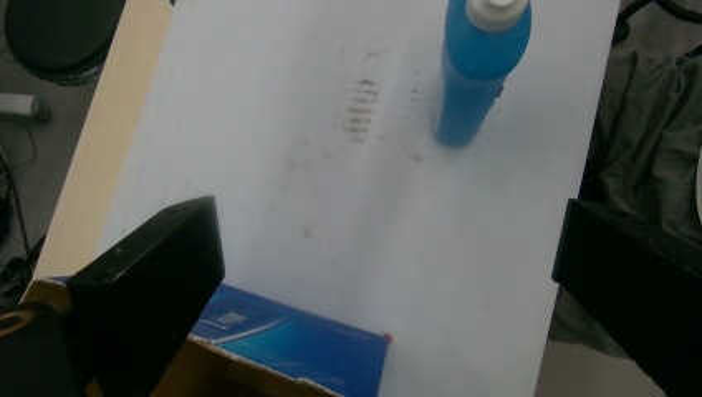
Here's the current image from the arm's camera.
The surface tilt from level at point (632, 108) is 14°.
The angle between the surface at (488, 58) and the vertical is 32°.
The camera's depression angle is 79°.
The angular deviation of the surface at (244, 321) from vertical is 0°.
